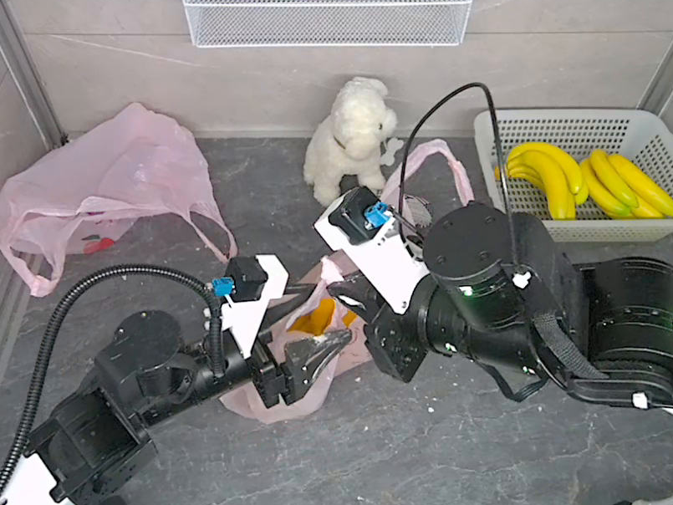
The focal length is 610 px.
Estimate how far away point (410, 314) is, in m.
0.448
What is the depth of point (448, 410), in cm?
88.4
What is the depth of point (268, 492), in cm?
81.5
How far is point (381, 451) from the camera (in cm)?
84.5
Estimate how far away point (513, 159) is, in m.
1.124
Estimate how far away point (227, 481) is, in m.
0.822
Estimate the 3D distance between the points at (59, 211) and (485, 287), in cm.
77.1
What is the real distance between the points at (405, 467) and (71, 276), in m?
0.615
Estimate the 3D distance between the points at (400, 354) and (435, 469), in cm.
46.4
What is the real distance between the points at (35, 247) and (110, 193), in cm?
16.7
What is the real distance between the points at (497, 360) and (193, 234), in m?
0.682
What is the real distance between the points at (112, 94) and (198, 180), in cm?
28.7
